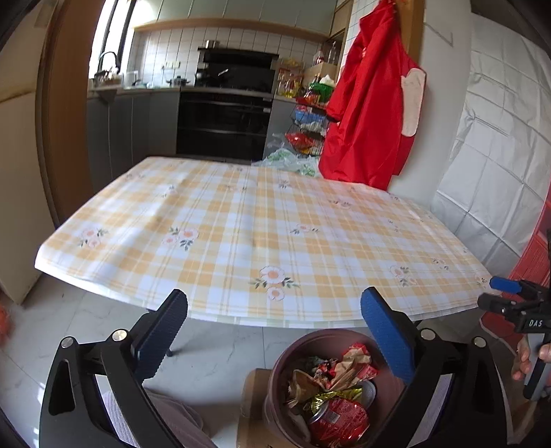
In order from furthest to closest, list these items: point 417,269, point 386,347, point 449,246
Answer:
point 449,246, point 417,269, point 386,347

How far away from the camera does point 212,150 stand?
2.034 meters

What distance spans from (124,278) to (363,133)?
804mm

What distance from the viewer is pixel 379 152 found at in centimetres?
72.7

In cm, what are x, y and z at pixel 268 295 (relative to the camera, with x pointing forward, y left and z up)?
(30.0, 0.9, -10.2)

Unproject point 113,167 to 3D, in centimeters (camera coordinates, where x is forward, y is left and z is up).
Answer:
(129.7, 125.0, 44.5)

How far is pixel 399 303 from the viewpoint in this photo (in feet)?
1.057

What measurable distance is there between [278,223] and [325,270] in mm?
153

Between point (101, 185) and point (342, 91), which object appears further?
point (101, 185)

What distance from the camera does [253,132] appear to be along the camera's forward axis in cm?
197.4

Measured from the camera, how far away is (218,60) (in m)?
1.846

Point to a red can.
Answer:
(335,421)

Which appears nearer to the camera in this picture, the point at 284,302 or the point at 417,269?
the point at 284,302

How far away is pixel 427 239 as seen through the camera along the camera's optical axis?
55.5 cm

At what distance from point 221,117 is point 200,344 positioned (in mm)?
1905

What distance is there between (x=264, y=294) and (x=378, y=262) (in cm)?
25.8

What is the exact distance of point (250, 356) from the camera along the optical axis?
0.650 metres

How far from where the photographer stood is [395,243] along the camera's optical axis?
0.495 m
